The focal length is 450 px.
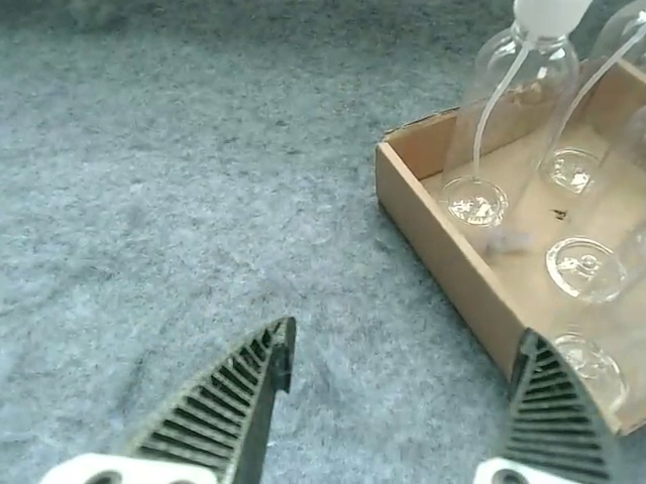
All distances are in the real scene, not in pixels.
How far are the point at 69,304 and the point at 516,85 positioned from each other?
0.223 meters

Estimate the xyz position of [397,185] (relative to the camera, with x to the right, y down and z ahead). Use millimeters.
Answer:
(30, -28, 219)

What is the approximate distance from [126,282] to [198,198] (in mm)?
61

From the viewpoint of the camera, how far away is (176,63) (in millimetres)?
333

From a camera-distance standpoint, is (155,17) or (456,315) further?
(155,17)

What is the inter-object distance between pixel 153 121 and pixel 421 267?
19.7cm

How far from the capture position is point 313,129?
0.290 m

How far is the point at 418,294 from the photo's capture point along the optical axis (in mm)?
221

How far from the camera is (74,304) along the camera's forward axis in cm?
22.2

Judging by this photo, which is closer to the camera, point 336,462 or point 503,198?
point 336,462

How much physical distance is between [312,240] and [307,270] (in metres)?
0.019

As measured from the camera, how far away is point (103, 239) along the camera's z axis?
244mm

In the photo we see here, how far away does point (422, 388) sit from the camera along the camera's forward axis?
0.196m

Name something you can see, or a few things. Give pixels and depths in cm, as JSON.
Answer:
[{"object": "shallow brown cardboard box", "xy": [444, 272], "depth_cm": 20.9}]

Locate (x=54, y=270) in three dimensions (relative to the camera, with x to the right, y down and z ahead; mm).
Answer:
(-143, 14, 233)

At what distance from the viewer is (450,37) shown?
1.126 ft

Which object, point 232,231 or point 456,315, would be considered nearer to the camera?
point 456,315

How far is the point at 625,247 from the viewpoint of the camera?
0.754 feet
